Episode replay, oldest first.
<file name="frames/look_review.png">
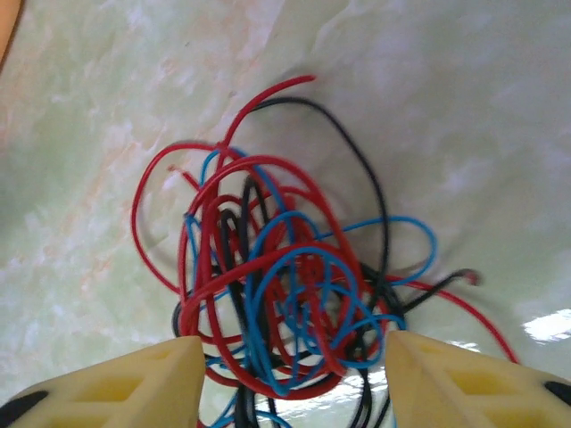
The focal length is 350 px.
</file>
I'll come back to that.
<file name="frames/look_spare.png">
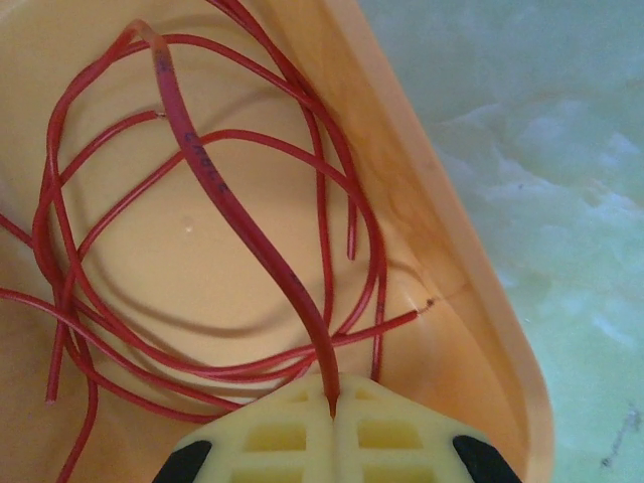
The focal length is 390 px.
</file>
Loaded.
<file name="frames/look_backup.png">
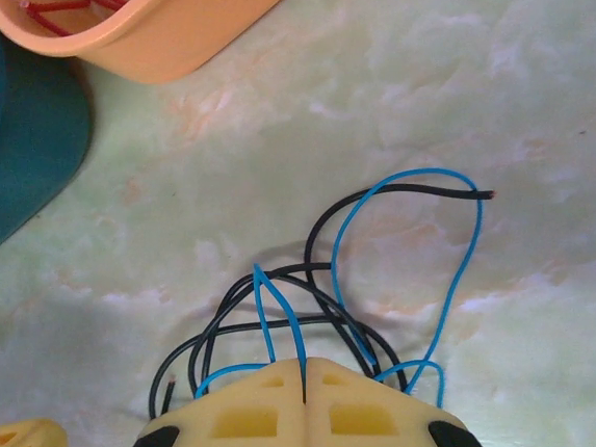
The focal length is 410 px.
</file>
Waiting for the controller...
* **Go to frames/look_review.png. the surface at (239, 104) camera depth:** 18.5 cm
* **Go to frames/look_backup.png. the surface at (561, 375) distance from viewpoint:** 15.3 cm
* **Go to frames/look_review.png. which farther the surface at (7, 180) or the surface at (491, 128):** the surface at (7, 180)
